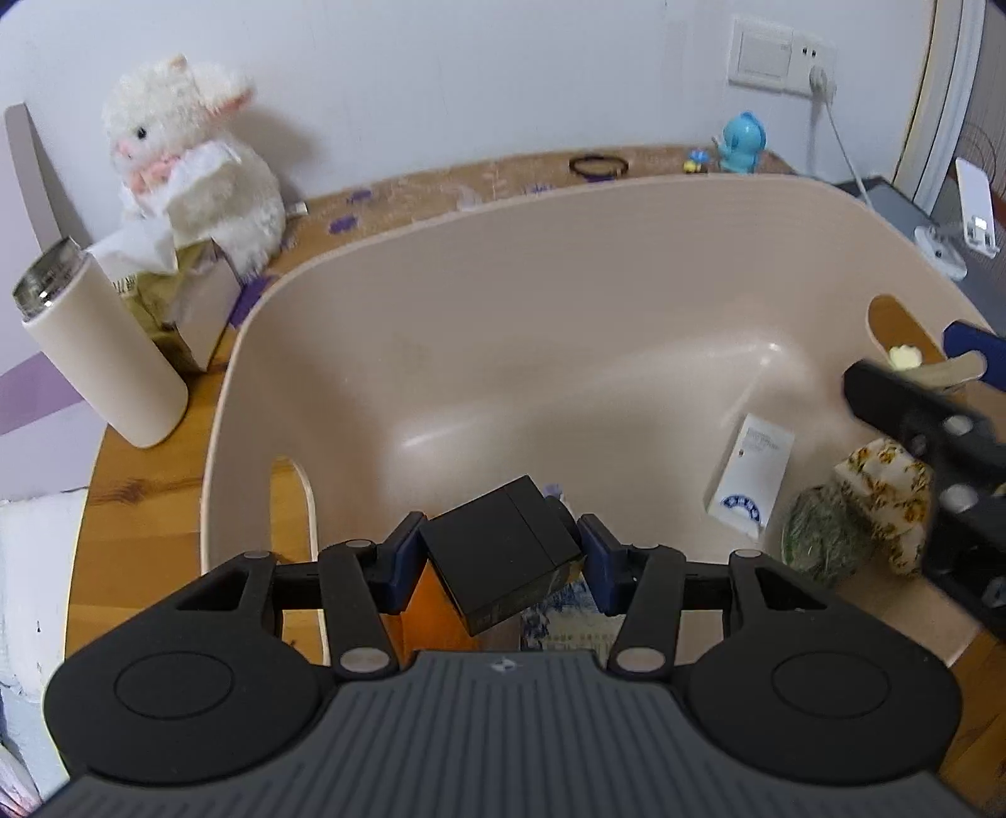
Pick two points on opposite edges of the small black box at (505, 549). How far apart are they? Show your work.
True size ≈ 3.5 cm
Endpoints: (479, 498), (534, 604)
Size in the image = √((534 - 479)² + (604 - 498)²) = 119 px
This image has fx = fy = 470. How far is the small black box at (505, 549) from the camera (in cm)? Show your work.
Distance = focal length × true size / size in the image = 470 × 3.5 / 119 = 13.8 cm
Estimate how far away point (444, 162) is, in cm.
44.1
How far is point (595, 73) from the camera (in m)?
0.381
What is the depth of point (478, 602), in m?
0.117
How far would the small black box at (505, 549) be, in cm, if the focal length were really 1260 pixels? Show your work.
Distance = focal length × true size / size in the image = 1260 × 3.5 / 119 = 37.1 cm
